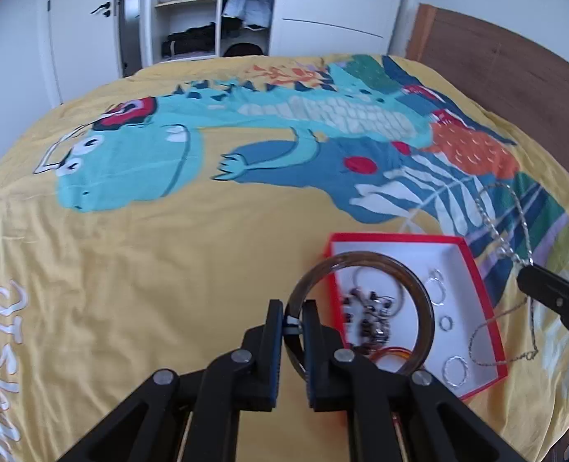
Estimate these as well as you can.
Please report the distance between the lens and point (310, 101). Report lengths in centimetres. 58.8 centimetres
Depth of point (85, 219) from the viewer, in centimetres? 29.8 centimetres
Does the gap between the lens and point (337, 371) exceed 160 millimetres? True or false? False
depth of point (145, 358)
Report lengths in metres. 0.203 metres
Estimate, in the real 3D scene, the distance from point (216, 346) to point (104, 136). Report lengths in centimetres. 53.3 centimetres
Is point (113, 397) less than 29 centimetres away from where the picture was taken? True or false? True
